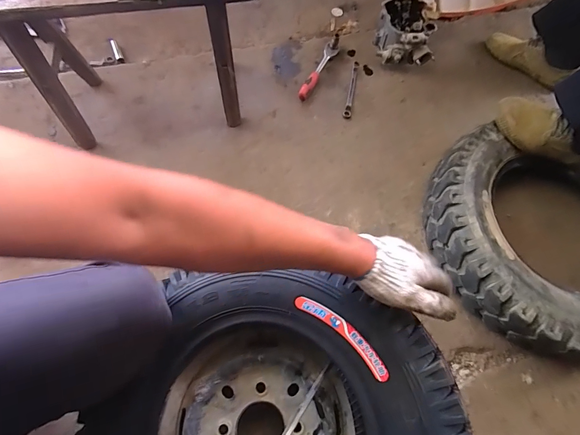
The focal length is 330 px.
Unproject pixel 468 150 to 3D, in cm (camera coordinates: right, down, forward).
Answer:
(38.5, -14.3, 70.5)

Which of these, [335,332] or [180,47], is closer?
[335,332]

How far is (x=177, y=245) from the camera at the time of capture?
0.291 metres

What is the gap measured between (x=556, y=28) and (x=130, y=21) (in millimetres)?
1168

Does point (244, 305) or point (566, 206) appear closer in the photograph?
point (244, 305)

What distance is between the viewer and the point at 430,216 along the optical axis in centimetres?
70.1

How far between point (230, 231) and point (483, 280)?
508 millimetres

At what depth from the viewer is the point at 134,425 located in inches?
19.44

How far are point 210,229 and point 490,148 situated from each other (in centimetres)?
66.6

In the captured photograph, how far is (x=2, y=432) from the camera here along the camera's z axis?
35.8cm

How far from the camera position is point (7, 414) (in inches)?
13.75

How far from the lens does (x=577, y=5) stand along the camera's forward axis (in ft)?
2.600

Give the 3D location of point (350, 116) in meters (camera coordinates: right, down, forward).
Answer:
(0.161, -0.269, 0.870)

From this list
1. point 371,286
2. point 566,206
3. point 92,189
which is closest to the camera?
point 92,189

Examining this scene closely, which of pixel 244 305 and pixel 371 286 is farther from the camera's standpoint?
pixel 244 305

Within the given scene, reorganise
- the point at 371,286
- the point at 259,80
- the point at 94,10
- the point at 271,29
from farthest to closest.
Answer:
the point at 271,29
the point at 259,80
the point at 94,10
the point at 371,286

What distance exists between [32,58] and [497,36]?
3.858 ft

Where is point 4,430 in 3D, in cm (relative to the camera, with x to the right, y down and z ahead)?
(-31.0, 23.1, 35.7)

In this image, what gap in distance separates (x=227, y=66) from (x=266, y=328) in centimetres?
55.0

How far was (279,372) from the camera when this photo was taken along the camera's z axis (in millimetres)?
537

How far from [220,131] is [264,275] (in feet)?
1.590

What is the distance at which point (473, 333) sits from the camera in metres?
0.661

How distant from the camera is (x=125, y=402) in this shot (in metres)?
0.499
